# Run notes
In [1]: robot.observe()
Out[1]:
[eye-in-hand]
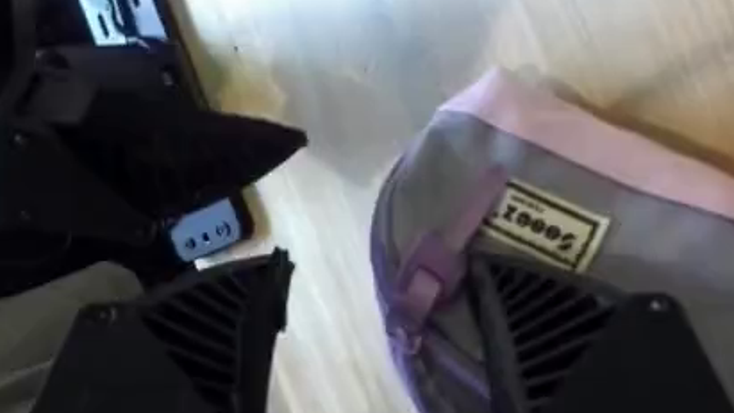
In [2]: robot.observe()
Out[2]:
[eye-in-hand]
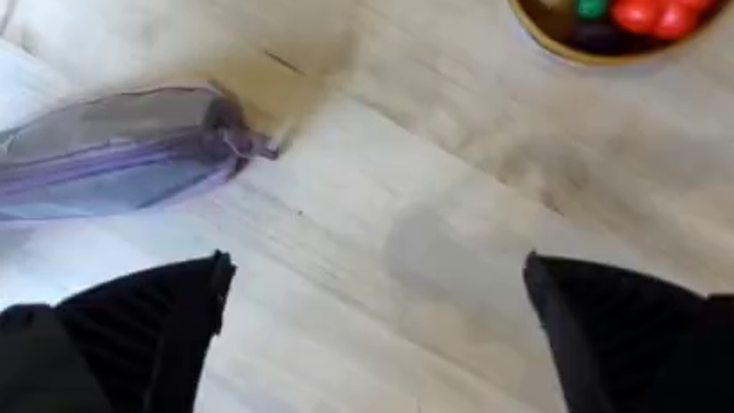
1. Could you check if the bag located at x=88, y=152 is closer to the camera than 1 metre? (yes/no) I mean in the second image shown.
Yes.
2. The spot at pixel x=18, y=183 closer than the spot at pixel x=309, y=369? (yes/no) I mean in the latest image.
Yes.
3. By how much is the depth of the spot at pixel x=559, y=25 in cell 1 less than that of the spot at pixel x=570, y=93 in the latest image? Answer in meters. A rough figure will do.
0.22 metres.
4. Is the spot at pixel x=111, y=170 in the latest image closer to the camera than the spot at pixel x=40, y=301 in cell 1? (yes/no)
Yes.
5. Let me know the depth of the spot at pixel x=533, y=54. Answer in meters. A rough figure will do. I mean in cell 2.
0.47 metres.
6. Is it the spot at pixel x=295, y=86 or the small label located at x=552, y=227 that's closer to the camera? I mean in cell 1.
The small label located at x=552, y=227.
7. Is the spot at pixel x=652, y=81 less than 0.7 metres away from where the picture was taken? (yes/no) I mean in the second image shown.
Yes.
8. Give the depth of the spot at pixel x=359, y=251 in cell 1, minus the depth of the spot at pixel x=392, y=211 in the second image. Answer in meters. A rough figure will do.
-0.16 metres.
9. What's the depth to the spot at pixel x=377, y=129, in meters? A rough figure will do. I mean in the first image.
0.31 metres.
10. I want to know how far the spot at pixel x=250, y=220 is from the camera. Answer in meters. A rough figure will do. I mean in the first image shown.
0.38 metres.
